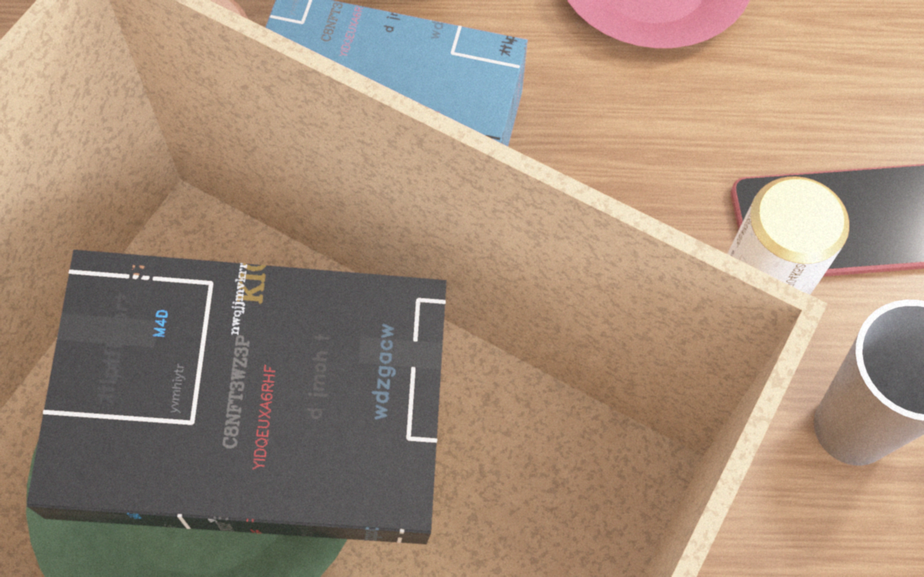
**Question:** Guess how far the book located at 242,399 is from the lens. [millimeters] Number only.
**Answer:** 561

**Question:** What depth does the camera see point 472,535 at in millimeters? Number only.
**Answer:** 689

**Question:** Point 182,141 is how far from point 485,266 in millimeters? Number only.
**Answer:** 217

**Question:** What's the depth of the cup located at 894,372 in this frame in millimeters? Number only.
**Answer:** 693

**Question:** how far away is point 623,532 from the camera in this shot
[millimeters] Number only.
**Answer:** 691

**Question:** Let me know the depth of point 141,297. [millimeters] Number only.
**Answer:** 574

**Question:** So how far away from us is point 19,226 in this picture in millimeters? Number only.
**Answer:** 642

